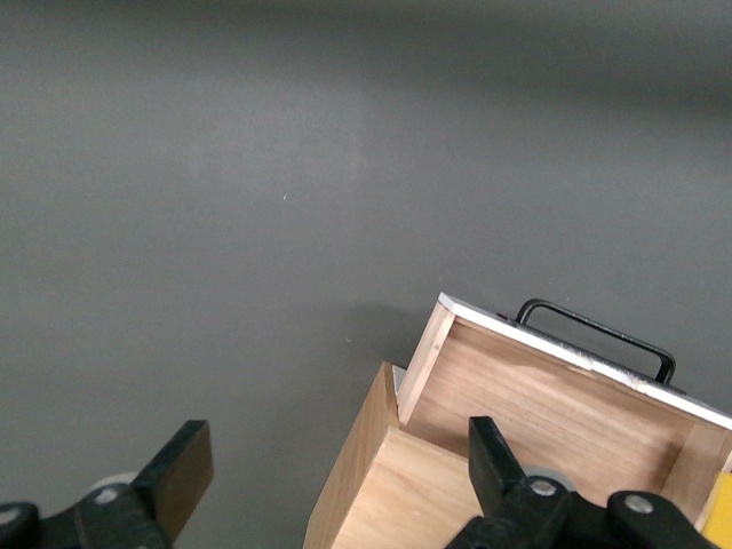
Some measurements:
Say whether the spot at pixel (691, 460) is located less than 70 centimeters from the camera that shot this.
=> Yes
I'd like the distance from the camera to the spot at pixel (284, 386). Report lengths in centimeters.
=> 60.7 centimeters
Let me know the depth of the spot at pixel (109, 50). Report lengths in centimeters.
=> 56.1 centimeters
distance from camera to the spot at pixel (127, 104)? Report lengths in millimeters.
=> 568 millimeters
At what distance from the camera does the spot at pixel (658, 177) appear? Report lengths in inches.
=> 22.5 inches
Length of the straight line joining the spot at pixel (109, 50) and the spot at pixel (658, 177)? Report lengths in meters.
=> 0.725 meters
